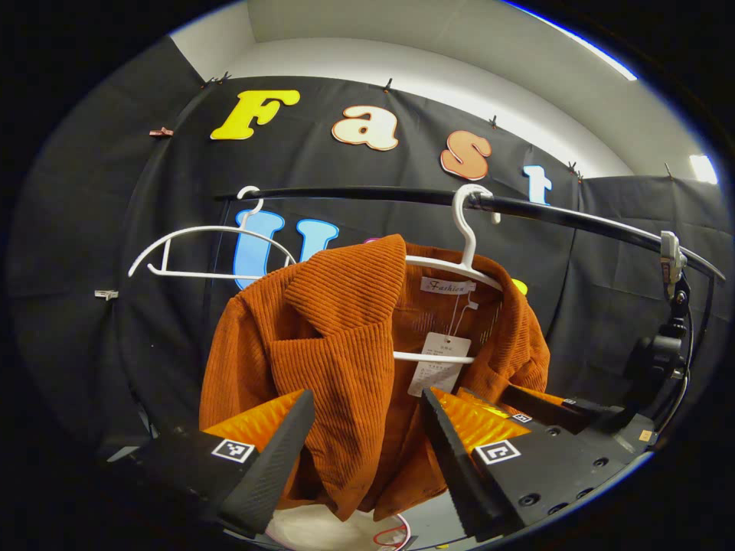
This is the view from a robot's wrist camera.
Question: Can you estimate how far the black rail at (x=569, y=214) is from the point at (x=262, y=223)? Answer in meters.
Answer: About 0.74 meters, straight-line.

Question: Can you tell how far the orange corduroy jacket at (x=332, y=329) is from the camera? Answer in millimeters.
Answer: Its depth is about 173 millimeters.

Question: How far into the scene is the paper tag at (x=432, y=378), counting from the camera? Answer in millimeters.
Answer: I'd say 227 millimeters.

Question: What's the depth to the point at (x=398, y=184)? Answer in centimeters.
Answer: About 76 centimeters.

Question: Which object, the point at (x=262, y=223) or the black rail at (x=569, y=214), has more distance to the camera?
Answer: The point at (x=262, y=223) is the more distant one.

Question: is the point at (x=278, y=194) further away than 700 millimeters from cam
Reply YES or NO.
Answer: NO.

